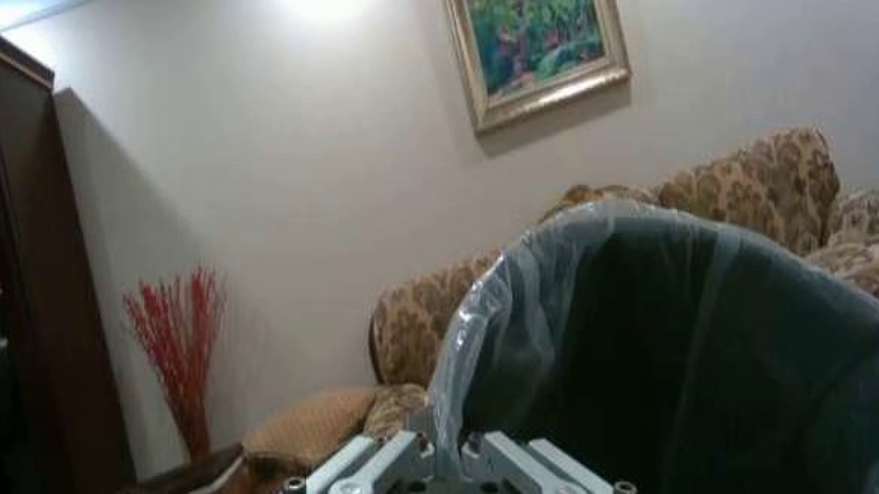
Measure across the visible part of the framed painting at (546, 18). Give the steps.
Real span: about 79.6 cm
Edge pixels: (455, 39), (615, 3)
Span in the image = sqrt((615 - 455)^2 + (39 - 3)^2) = 164 px
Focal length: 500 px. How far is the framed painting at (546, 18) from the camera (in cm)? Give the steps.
Distance = focal length * real span / span in the image = 500 * 79.6 / 164 = 242.7 cm
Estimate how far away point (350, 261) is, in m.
2.26
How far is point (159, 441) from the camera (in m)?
2.16
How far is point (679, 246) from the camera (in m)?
0.30
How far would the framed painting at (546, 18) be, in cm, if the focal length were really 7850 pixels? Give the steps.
Distance = focal length * real span / span in the image = 7850 * 79.6 / 164 = 3810.1 cm
